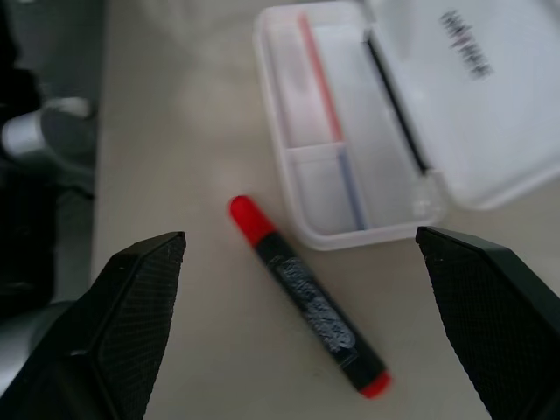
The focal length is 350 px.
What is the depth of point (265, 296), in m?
0.19
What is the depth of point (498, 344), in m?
0.07
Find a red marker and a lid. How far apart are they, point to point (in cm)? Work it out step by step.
Red marker: at (343, 341), depth ≈ 16.7 cm
Lid: at (473, 66), depth ≈ 18.7 cm
Gap across the image ≈ 16.1 cm
Depth gap = 18.7 − 16.7 = 2.0 cm
Straight-line distance = √(gap across the image² + depth gap²) = √(16.1² + 2.0²) = 16.2 cm
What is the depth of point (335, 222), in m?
0.20
